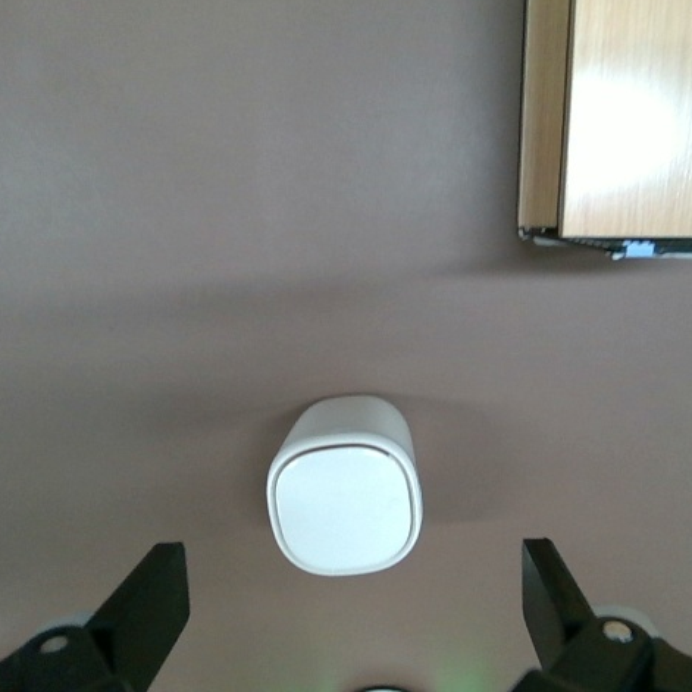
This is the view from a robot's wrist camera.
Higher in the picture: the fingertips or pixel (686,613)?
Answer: The fingertips
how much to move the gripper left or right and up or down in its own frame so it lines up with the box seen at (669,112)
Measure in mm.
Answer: 205 mm to the right, then 184 mm up
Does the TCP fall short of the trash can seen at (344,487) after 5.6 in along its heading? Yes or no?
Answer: Yes
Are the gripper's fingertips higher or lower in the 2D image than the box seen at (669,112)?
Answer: Lower
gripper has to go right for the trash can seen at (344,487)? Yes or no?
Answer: No
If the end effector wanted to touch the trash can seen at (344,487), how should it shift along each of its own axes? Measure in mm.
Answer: 36 mm to the left, then 115 mm down, then 321 mm forward
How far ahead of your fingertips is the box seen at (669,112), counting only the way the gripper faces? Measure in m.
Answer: 0.277 m
